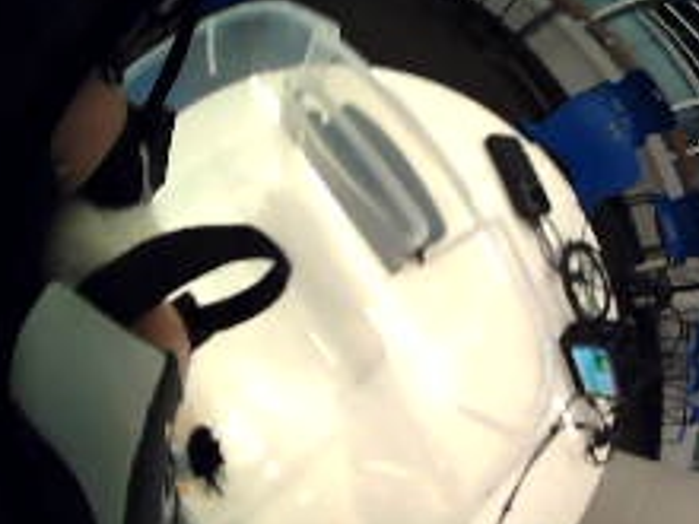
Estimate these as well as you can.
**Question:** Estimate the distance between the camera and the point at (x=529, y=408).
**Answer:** 27.2 centimetres

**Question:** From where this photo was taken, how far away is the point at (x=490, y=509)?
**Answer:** 21.5 centimetres

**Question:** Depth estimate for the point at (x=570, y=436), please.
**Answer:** 26.6 centimetres

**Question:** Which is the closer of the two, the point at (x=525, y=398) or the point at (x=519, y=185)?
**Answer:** the point at (x=525, y=398)

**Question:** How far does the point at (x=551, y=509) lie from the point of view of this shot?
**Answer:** 21.5 centimetres

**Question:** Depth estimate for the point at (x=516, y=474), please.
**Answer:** 23.8 centimetres

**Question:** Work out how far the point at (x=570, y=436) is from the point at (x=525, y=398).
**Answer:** 17.4 centimetres

